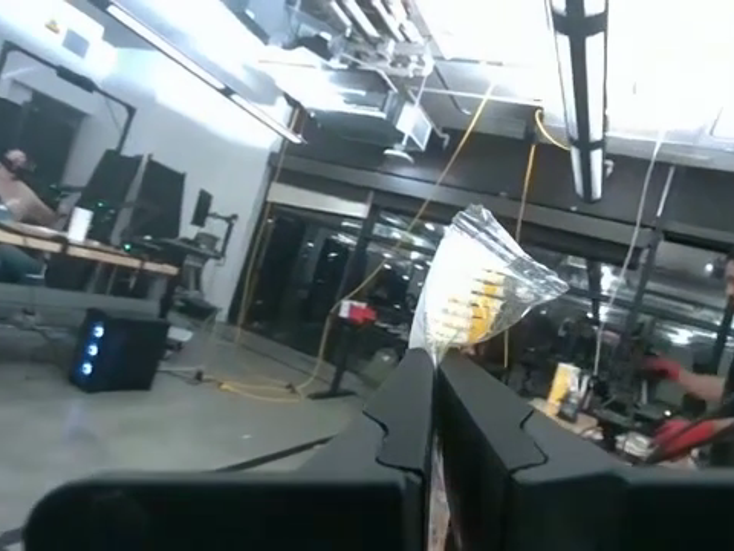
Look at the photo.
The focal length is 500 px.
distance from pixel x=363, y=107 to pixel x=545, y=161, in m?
roughly 1.78m
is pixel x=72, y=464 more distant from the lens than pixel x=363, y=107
no
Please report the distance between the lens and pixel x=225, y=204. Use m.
roughly 5.17m
